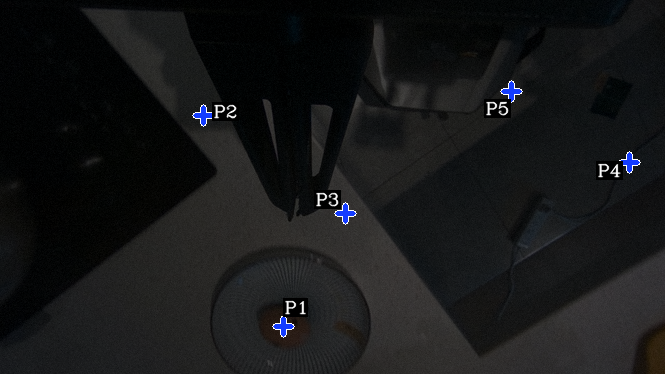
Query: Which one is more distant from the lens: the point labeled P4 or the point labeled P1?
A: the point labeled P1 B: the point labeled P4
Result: B
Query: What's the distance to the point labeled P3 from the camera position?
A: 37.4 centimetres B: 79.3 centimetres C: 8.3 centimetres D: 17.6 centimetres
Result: A
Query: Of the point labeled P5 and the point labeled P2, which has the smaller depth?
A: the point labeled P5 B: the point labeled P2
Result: B
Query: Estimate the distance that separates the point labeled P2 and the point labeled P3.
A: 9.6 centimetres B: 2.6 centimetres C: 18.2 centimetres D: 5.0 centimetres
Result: C
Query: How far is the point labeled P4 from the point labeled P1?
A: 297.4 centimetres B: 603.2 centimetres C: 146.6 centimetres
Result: C
